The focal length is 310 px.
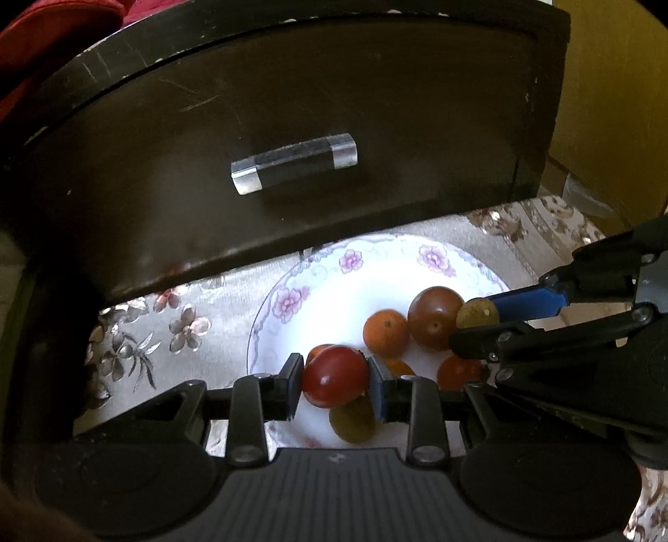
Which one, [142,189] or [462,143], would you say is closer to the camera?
[142,189]

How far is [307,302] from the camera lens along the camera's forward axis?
229 millimetres

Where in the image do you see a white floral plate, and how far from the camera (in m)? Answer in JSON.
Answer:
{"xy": [322, 288], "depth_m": 0.234}

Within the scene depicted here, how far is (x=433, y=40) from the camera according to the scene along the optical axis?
16.0 centimetres

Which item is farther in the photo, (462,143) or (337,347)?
(462,143)

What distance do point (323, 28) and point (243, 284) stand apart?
0.692ft

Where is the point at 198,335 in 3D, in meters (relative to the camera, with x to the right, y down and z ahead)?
(-0.113, 0.039, 0.238)

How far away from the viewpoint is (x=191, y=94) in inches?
6.17

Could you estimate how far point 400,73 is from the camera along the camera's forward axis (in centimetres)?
17.9

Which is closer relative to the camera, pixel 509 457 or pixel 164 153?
pixel 509 457

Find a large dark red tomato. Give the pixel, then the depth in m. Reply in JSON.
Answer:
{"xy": [434, 316], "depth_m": 0.177}

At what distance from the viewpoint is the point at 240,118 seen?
7.13 inches

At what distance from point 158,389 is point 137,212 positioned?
0.14m

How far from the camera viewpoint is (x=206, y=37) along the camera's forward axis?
0.423 feet

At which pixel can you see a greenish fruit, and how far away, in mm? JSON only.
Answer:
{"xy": [353, 421], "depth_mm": 158}

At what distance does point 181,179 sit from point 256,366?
0.480ft

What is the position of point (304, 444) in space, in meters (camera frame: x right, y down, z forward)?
(-0.017, 0.087, 0.158)

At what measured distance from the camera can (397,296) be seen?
230 mm

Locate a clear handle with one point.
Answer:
(294, 163)

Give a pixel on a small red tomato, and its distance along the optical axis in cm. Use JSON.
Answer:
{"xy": [459, 371], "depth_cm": 16.8}

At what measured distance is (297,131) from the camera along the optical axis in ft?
0.66

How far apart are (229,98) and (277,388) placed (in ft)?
0.59
